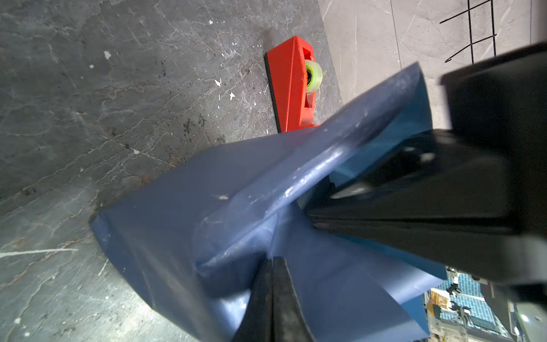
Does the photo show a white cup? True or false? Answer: false
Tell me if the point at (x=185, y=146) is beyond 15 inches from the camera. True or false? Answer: false
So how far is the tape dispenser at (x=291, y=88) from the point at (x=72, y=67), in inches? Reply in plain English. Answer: Measured point to point, the tape dispenser at (x=291, y=88) and the point at (x=72, y=67) are 10.0 inches apart.
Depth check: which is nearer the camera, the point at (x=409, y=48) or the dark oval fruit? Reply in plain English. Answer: I don't see a dark oval fruit.
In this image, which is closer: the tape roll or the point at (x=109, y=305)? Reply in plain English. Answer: Depth-wise, of the tape roll and the point at (x=109, y=305), the nearer is the point at (x=109, y=305).
